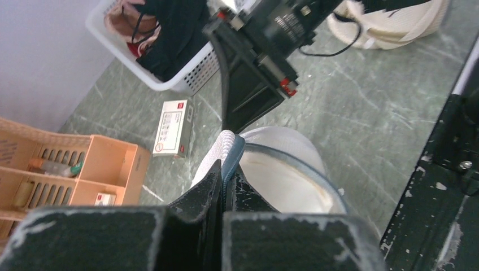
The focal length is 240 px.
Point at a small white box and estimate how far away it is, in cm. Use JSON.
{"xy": [173, 134], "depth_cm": 45.7}
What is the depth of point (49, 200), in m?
0.529
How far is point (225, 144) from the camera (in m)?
0.143
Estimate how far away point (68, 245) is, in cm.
3.1
